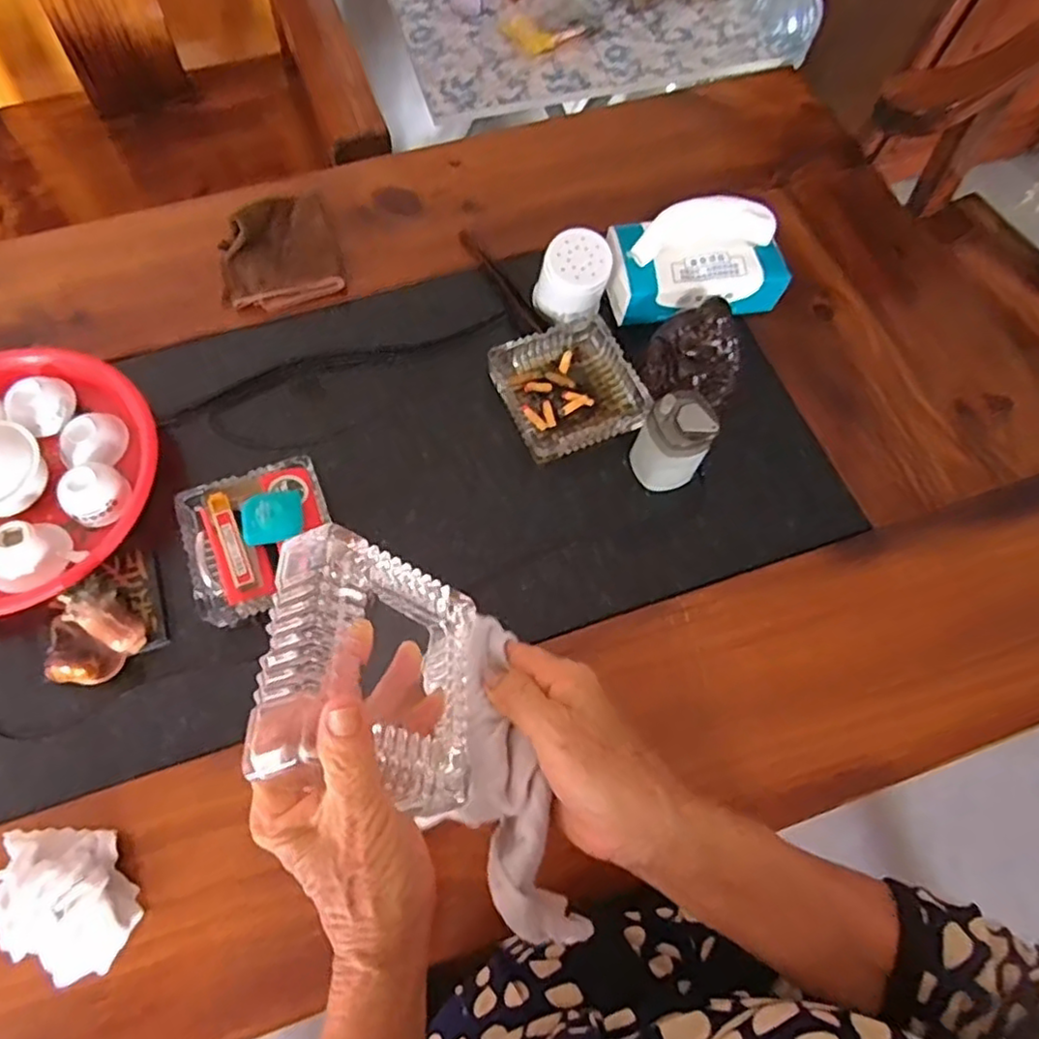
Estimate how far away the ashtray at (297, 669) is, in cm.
33.1
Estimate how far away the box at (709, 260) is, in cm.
65.3
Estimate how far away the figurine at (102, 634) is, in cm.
53.9
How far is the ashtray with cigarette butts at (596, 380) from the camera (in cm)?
64.2
